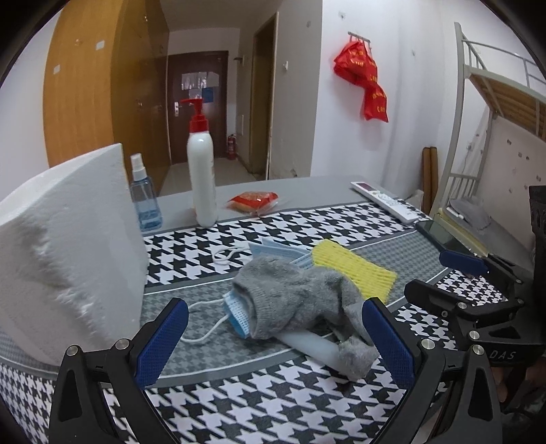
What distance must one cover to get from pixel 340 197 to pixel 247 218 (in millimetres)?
219

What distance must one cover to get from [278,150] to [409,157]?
127.4 cm

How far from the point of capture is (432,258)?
281 mm

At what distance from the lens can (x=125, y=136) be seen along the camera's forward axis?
3.505ft

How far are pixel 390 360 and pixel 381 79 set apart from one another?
1.765m

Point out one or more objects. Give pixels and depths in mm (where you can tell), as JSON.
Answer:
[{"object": "houndstooth cloth", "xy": [259, 396], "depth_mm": 132}, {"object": "pale strip", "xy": [307, 345], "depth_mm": 164}, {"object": "white foam block", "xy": [68, 245]}, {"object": "grey sock", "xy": [289, 296], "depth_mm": 162}]

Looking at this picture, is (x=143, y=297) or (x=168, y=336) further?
(x=143, y=297)

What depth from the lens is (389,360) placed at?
7.1cm

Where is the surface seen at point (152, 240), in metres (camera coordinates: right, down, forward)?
(-0.192, 0.004, 0.291)

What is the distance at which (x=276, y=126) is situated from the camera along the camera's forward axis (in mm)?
1749

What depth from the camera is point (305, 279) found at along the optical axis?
6.69 inches

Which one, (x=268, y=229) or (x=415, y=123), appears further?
(x=415, y=123)

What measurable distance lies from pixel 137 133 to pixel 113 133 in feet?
1.914

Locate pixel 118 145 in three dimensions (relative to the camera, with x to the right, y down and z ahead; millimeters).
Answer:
(-165, -98, 161)

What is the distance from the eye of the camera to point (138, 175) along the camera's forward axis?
26.6 cm

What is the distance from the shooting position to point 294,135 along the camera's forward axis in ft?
4.841

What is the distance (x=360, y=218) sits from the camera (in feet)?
1.220

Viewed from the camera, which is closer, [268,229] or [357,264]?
[357,264]
